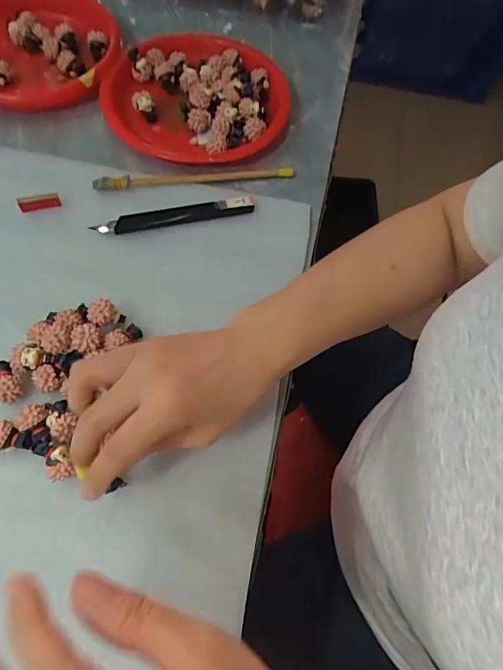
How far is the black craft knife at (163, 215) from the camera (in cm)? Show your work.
Opposite edges: (90, 229), (254, 204)
Actual size across the line of sight ≈ 14.3 cm
Size in pixels = √((254 - 90)² + (229 - 204)²) = 166 px
Focal length ≈ 450 px
Depth = focal length × actual size / size in pixels = 450 × 14.3 / 166 = 38.8 cm
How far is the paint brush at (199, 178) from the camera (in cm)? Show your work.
Opposite edges: (91, 184), (293, 171)
Actual size across the line of sight ≈ 18.5 cm
Size in pixels = √((293 - 91)² + (184 - 171)²) = 202 px
Depth = focal length × actual size / size in pixels = 450 × 18.5 / 202 = 41.2 cm
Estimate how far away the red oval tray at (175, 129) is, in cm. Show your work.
Opposite edges: (98, 99), (290, 99)
Actual size across the line of sight ≈ 19.0 cm
Size in pixels = 290 - 98 = 192 px
Depth = focal length × actual size / size in pixels = 450 × 19.0 / 192 = 44.5 cm
